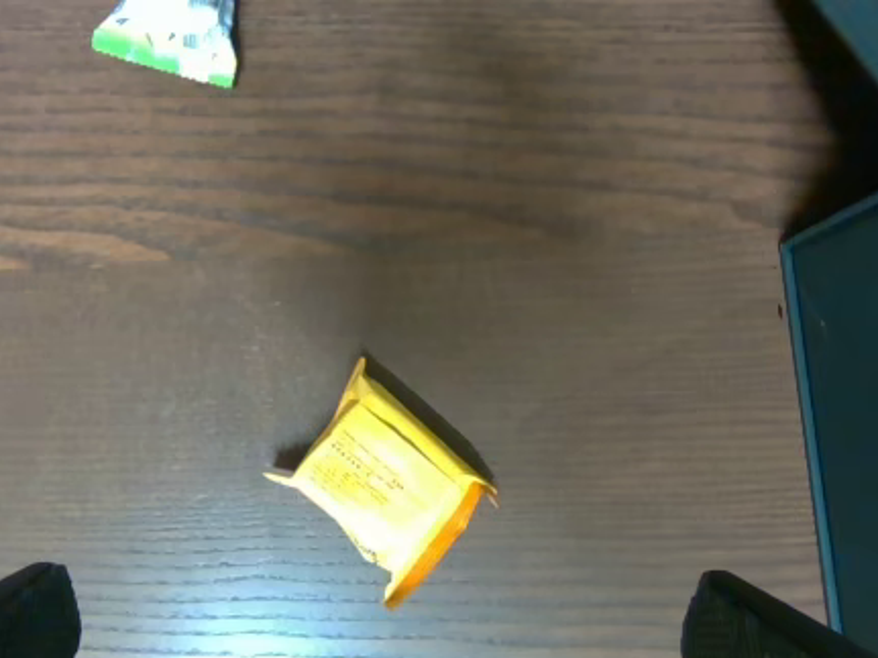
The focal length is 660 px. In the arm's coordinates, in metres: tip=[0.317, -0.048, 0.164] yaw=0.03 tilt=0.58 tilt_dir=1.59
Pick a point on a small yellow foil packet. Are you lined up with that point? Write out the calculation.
Small yellow foil packet: pixel (381, 475)
Going straight down, the gripper lands at: (367, 511)
Error right in the image ≈ 0.005 m
Error up in the image ≈ 0.013 m
Image right, in the arm's axes = (cos(yaw), sin(yaw)) = (cos(0.03), sin(0.03)) = (1.000, 0.030)
Image up, in the arm's axes = (-sin(yaw), cos(yaw)) = (-0.030, 1.000)
Move = error right * image right + error up * image up = 0.005 * (1.000, 0.030) + 0.013 * (-0.030, 1.000) = (0.005, 0.013) m
Target = tip + move = (0.317, -0.048) + (0.005, 0.013) = (0.322, -0.035) m
Length of the move = sqrt(0.005^2 + 0.013^2) = 0.014 m
Lined up (within 0.02 m)? 0.014 < 0.02, so yes
